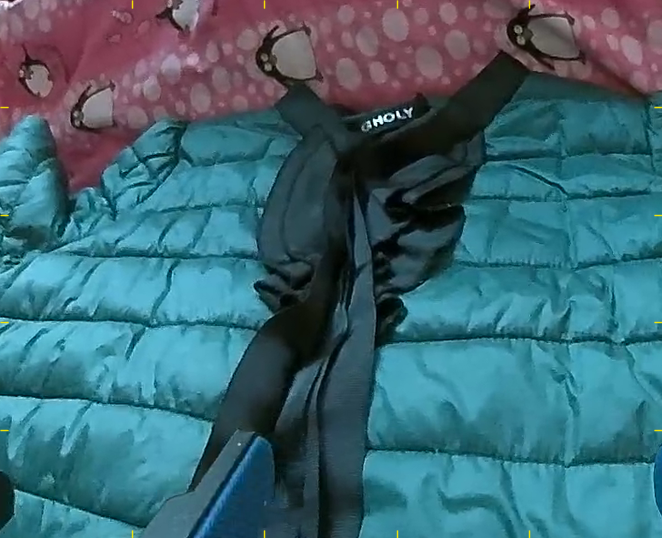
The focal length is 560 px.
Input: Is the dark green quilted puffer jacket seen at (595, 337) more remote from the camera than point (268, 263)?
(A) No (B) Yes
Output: A
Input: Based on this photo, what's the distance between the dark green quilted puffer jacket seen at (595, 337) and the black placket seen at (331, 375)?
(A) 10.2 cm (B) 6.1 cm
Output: A
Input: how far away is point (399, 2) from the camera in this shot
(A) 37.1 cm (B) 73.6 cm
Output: A
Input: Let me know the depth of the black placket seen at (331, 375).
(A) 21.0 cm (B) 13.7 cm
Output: A
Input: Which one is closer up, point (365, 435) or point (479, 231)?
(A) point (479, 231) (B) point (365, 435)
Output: B
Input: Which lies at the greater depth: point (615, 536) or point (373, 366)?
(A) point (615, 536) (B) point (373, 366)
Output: B
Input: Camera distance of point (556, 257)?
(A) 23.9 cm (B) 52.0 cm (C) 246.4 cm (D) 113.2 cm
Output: A
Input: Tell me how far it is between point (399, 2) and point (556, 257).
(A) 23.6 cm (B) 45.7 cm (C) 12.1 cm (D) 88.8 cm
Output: A
